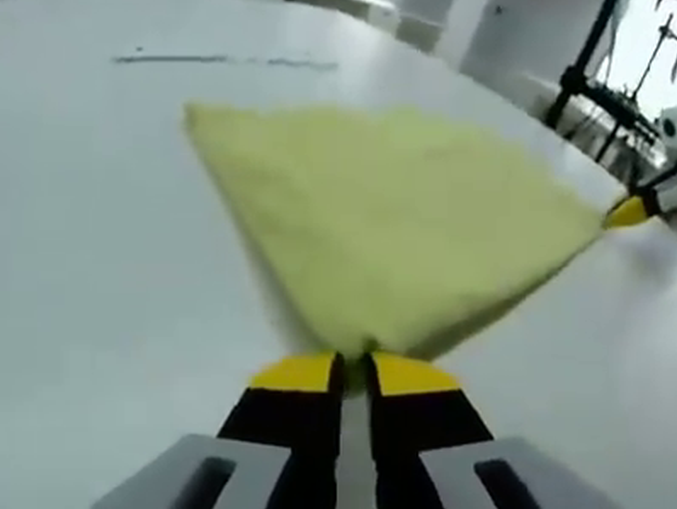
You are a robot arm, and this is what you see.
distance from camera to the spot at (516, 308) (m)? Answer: 0.188 m
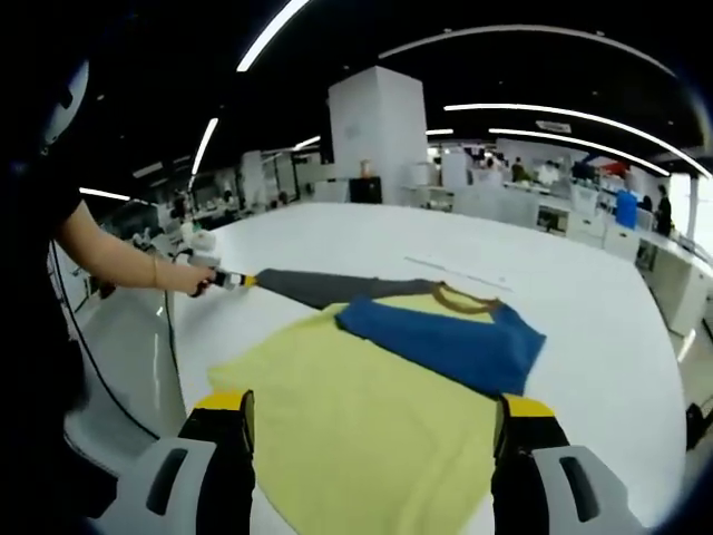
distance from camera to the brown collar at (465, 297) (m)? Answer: 0.412 m
